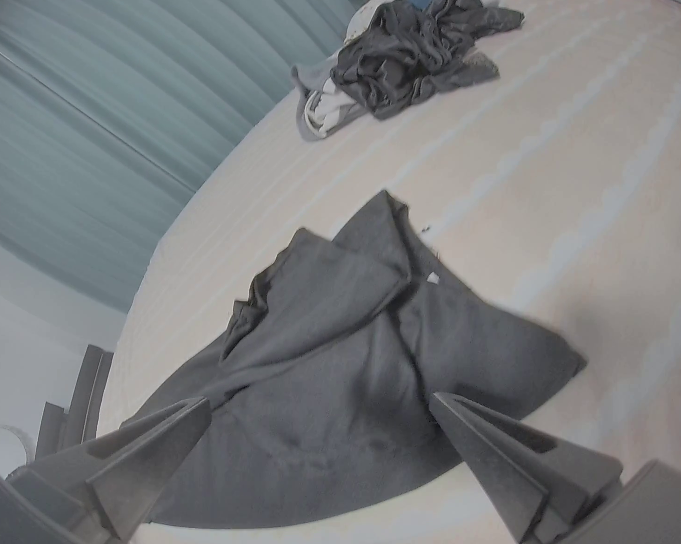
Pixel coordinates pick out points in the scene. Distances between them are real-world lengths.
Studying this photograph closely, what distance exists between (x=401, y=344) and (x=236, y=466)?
6.77 inches

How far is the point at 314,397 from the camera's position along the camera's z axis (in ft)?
0.484

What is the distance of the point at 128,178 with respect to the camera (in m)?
1.153

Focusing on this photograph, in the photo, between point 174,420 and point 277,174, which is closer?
point 174,420

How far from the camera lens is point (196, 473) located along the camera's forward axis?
6.82 inches

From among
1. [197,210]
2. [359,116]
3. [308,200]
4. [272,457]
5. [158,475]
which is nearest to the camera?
[158,475]

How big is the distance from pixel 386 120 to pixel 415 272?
0.779 feet

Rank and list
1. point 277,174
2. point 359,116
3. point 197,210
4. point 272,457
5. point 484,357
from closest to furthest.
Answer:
1. point 484,357
2. point 272,457
3. point 359,116
4. point 277,174
5. point 197,210

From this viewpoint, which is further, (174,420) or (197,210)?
(197,210)

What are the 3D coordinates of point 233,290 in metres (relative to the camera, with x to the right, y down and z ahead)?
(-0.144, 0.024, 0.306)

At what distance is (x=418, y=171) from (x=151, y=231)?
1.923 metres

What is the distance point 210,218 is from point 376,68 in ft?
1.780

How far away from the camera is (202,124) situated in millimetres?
1146

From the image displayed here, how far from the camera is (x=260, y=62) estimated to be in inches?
40.38

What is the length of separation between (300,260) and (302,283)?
0.096 ft

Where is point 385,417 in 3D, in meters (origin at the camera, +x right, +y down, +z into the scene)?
(0.027, 0.081, 0.122)

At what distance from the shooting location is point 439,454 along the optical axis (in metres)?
0.099

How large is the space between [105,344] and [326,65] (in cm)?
268.2

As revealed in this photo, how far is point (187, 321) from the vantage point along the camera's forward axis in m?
0.361

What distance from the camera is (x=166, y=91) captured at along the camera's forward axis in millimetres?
944

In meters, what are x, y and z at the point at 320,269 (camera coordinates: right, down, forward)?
(-0.017, -0.002, 0.206)

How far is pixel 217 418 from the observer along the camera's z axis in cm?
19.4

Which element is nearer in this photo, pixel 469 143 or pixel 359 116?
pixel 469 143
